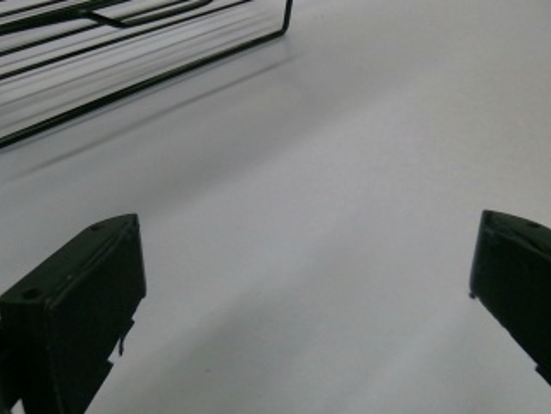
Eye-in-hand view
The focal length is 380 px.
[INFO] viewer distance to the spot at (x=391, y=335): 5.5 in.
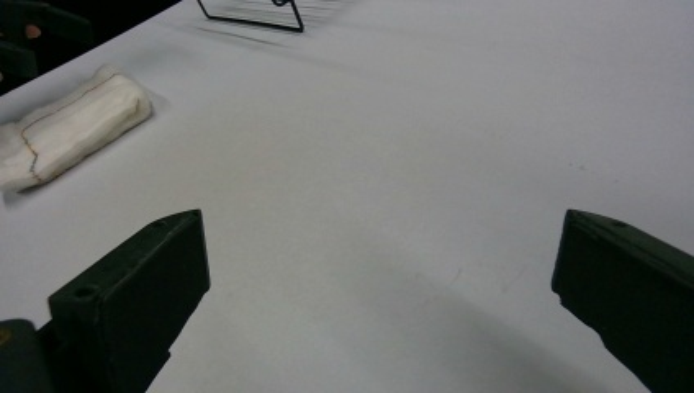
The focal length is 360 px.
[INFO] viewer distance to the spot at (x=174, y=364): 6.1 in.
